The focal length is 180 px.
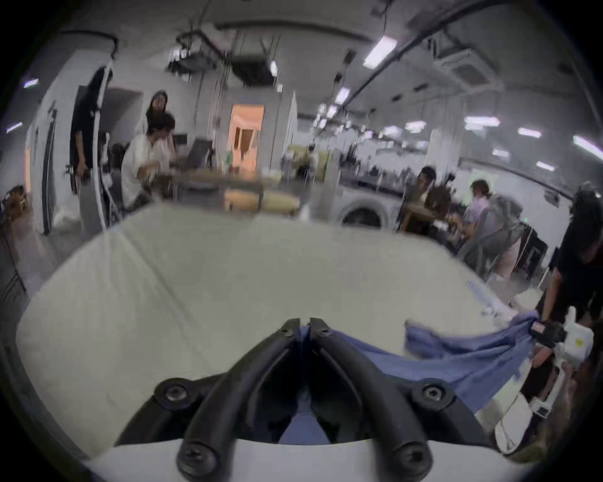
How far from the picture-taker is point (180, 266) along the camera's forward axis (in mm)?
447

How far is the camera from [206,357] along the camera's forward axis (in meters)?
0.255

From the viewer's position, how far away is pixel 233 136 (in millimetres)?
5049

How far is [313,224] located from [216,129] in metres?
5.825

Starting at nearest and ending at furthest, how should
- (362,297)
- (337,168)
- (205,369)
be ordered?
(205,369) → (362,297) → (337,168)

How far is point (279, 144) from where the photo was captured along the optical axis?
5.283 meters

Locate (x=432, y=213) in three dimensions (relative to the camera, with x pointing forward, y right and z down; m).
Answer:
(1.313, 1.165, -0.248)

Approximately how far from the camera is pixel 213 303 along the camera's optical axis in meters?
0.375

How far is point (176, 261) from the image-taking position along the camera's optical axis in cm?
46.4

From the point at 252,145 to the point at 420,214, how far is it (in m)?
5.607

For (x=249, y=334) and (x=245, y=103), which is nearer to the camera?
(x=249, y=334)

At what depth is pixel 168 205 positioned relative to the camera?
2.776 ft

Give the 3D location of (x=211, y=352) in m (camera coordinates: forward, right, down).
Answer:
(0.269, -0.170, 0.210)

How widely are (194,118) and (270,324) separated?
6.248 metres

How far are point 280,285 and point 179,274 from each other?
11.52 inches

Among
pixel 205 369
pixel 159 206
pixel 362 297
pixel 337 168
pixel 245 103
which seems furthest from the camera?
pixel 245 103

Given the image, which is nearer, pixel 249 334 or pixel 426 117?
pixel 249 334

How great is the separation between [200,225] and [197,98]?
593.0cm

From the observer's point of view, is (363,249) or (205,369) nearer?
(205,369)

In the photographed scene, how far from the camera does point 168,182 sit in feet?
3.763

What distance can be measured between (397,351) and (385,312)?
5.41 inches

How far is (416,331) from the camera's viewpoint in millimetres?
384

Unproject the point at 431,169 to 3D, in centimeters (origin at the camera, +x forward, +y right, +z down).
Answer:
(176.5, 164.0, -91.9)
